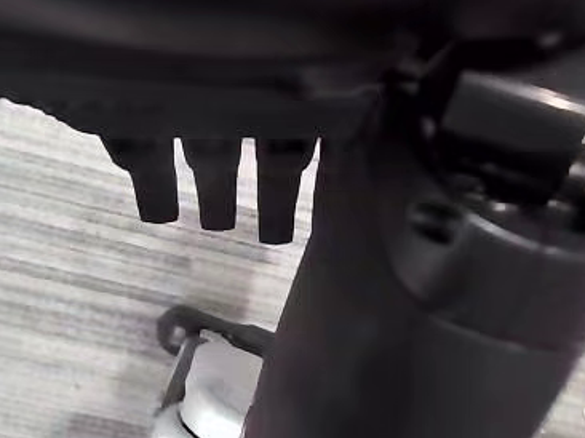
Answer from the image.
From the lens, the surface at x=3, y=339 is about 21.8 inches away.
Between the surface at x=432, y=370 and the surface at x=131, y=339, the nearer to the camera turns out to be the surface at x=432, y=370.
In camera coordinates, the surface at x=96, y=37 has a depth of 1.9 inches.
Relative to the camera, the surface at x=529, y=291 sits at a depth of 2.4 inches.
